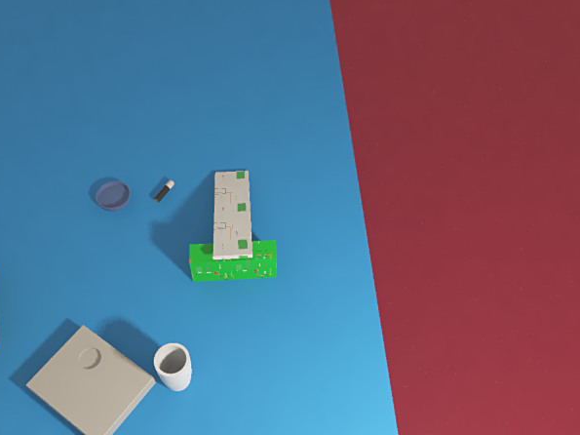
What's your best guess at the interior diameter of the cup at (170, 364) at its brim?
1.5 inches

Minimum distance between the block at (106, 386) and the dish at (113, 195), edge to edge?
8.1 inches

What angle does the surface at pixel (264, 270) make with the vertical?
0 degrees

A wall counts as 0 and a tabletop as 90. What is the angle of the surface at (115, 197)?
90 degrees

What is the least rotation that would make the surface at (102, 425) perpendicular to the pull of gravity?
1 degree

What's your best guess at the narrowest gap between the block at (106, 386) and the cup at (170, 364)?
0.4 inches

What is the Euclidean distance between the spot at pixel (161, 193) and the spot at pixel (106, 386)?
12.9 inches

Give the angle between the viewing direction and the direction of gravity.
35 degrees

